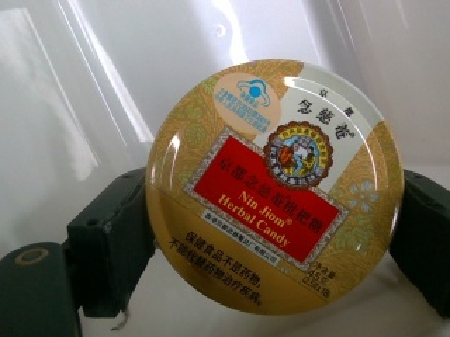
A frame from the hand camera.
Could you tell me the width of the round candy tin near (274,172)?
0.065 metres
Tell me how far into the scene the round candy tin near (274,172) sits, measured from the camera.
0.078 metres
